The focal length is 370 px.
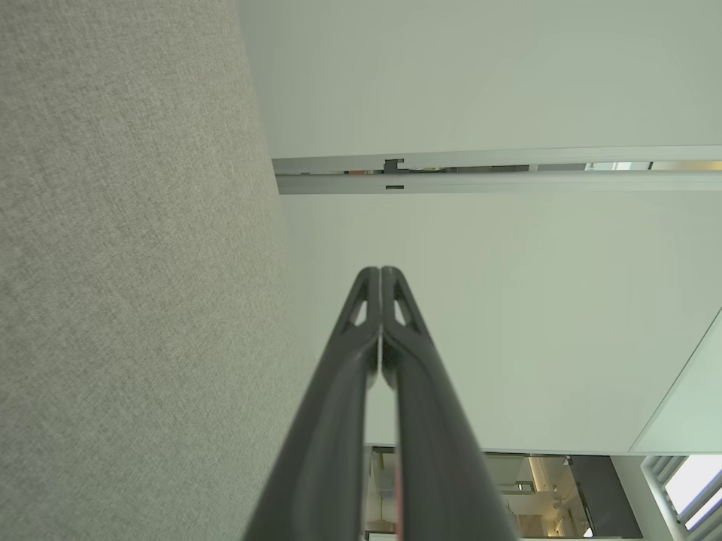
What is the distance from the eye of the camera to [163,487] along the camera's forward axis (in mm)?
212

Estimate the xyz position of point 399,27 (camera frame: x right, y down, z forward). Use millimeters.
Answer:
(59, -371, 538)

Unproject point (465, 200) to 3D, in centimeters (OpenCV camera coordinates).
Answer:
(20.4, -13.8, 70.7)

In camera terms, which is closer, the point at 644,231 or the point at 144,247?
the point at 144,247

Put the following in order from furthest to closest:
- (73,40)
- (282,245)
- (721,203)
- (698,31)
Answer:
(721,203), (698,31), (282,245), (73,40)

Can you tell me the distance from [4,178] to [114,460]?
136 millimetres

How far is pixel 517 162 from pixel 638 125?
205mm

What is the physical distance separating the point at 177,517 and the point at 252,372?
114 millimetres

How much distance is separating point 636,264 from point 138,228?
875mm

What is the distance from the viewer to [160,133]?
0.205 meters

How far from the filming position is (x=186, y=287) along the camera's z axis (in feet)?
0.755

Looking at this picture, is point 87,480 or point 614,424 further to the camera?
point 614,424

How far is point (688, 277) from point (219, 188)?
928 millimetres

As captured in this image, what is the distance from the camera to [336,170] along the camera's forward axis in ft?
2.275

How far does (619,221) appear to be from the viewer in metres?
0.689

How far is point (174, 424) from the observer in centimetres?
21.9

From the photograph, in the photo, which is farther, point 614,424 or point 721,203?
point 614,424

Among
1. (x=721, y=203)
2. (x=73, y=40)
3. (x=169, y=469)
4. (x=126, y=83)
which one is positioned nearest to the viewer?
(x=73, y=40)

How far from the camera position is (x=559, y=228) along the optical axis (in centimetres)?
70.8

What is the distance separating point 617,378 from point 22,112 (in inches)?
46.03

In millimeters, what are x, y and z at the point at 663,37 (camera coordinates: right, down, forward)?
(471, -362, 525)

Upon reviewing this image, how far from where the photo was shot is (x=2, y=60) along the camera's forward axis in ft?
0.406

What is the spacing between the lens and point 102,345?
17.1cm
